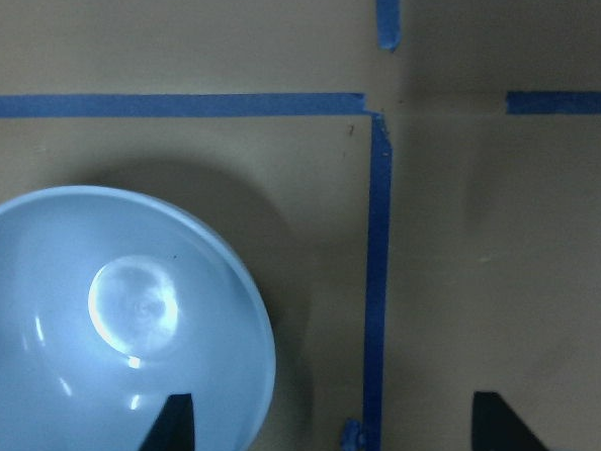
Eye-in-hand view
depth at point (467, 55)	20.5cm
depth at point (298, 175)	21.5cm
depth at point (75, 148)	21.4cm
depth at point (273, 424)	24.1cm
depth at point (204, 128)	21.1cm
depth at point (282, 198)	21.7cm
